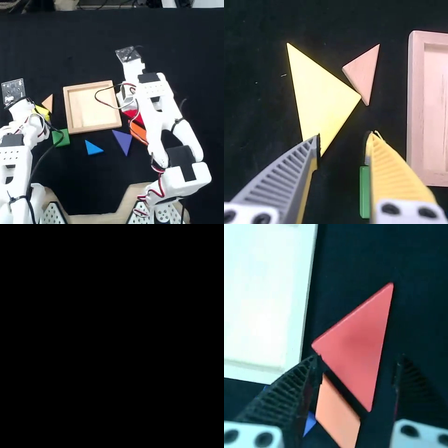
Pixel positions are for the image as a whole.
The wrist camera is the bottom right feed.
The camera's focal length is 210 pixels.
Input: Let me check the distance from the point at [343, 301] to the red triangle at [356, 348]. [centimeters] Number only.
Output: 3.4
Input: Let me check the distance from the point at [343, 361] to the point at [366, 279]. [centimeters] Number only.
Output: 5.9
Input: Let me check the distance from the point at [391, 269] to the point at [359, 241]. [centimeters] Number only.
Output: 2.7
